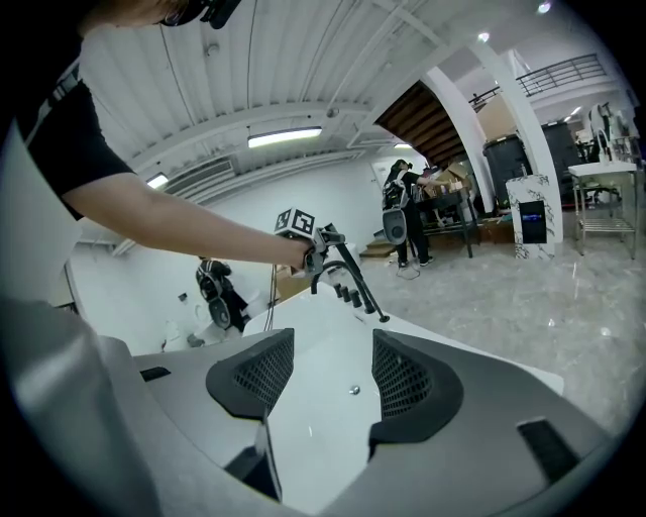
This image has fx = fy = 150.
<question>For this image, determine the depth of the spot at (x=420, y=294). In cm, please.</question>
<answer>It's roughly 145.7 cm from the lens.</answer>
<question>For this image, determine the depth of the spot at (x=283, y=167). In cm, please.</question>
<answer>It's roughly 269.1 cm from the lens.</answer>
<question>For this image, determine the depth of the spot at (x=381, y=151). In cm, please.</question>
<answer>It's roughly 407.3 cm from the lens.</answer>
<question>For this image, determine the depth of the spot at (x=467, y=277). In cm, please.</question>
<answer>It's roughly 128.3 cm from the lens.</answer>
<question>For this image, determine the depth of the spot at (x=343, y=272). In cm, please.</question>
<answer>It's roughly 332.6 cm from the lens.</answer>
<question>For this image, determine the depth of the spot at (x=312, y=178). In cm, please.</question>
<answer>It's roughly 337.3 cm from the lens.</answer>
